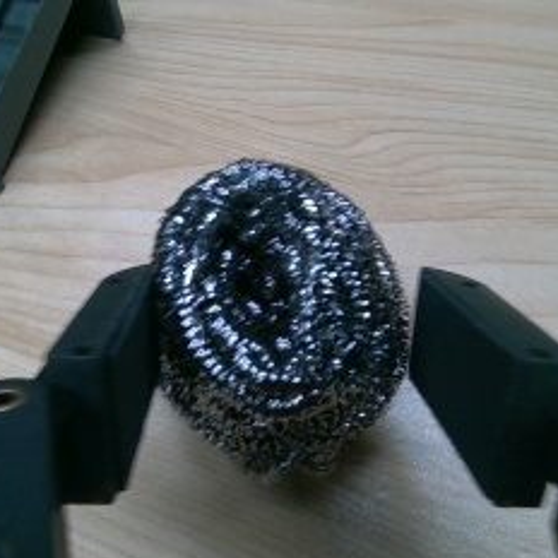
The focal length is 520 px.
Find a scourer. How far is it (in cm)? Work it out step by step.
Position in the image: (282, 306)
Edges: (169, 211), (375, 417)
Size in pixels = √((375 - 169)² + (417 - 211)²) = 291 px
Real size ≈ 5.1 cm
Distance from the camera = focal length × real size / size in pixels = 520 × 5.1 / 291 = 9.1 cm
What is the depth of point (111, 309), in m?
0.080
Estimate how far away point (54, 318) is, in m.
0.150
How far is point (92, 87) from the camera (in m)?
0.206
